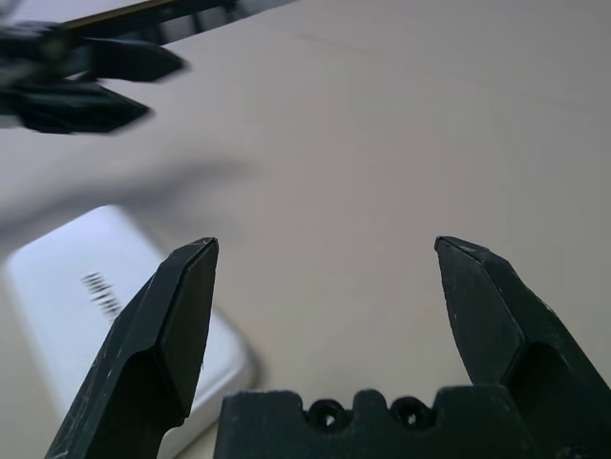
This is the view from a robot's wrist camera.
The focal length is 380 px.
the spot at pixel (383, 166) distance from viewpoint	0.33 meters.
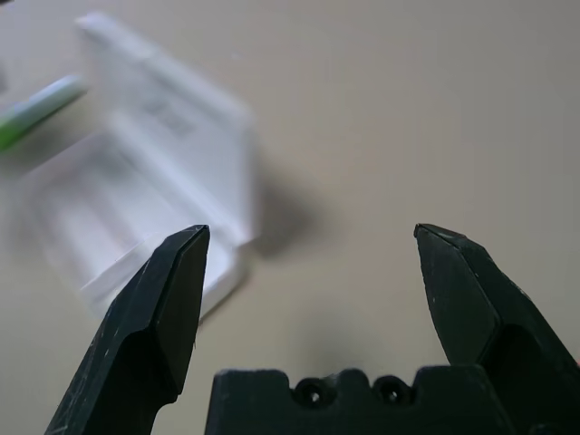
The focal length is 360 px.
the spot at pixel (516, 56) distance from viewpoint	0.28 meters.
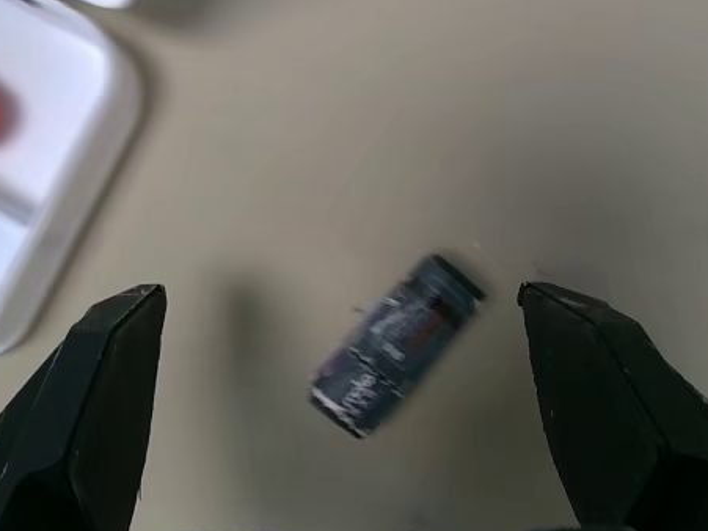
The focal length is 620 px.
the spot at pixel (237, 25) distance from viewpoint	0.15 meters.
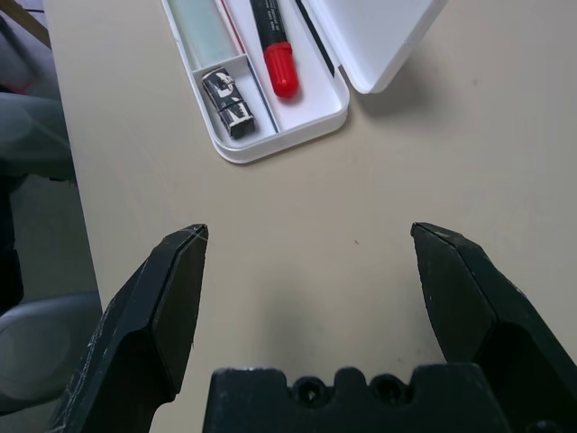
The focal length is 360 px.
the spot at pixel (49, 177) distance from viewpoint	0.41 meters.
